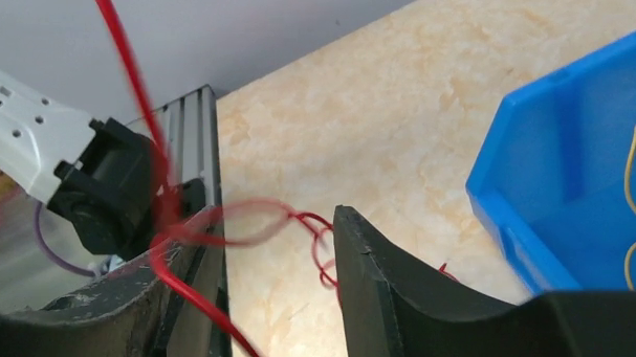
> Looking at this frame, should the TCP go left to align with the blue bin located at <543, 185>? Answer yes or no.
No.
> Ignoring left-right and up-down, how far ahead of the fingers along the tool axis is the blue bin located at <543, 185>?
About 92 millimetres.
